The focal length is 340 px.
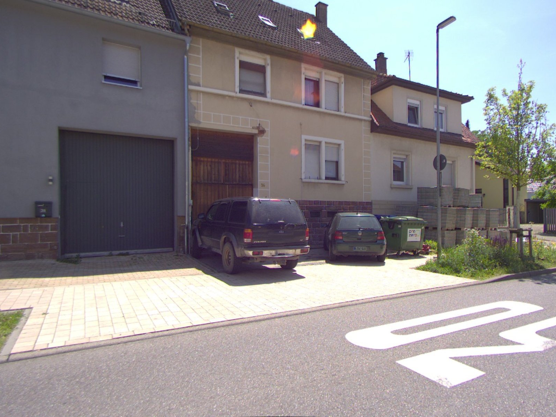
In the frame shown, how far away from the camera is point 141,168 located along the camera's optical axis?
1114 centimetres

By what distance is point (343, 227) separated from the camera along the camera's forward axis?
9.98m

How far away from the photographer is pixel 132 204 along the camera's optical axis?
11.0 metres

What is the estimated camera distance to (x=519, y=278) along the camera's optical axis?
774 centimetres

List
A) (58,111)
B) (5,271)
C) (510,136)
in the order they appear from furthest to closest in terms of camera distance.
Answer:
(510,136)
(58,111)
(5,271)

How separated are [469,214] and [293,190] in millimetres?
7552

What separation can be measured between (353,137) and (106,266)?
35.9 feet

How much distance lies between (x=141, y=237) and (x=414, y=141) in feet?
43.8

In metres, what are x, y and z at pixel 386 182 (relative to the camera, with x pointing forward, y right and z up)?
(16.06, 5.12, 1.15)

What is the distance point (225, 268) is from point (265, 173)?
558 centimetres

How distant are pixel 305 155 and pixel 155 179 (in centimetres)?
592

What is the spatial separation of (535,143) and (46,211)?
1406 cm

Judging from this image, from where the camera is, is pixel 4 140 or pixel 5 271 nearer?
pixel 5 271

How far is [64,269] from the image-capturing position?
806 centimetres

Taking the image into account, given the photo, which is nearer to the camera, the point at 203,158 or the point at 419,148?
the point at 203,158

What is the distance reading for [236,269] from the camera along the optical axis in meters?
8.21

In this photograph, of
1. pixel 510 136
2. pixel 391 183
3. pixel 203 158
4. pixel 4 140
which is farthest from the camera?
pixel 391 183

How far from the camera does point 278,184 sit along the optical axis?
1313 centimetres

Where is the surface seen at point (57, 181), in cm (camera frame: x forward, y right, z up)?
(991, -634, 76)

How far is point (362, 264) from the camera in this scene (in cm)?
947

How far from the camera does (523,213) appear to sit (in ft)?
113

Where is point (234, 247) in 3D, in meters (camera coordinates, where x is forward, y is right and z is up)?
(7.74, -0.99, -0.85)

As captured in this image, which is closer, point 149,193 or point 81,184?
point 81,184
